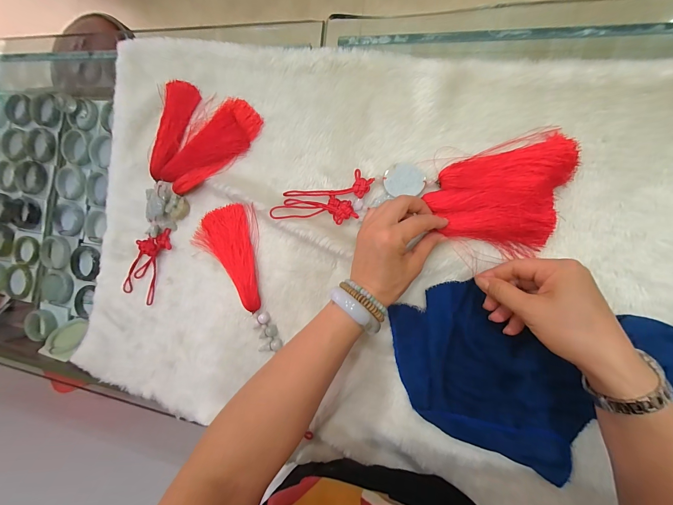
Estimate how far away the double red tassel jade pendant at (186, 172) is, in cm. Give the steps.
Opposite edges: (195, 85), (148, 305)
Physical span ≈ 33.0 cm
Apparent span = √((195 - 148)² + (305 - 85)²) = 225 px
Focal length ≈ 290 px
Depth = focal length · physical span / apparent span = 290 · 33.0 / 225 = 42.5 cm
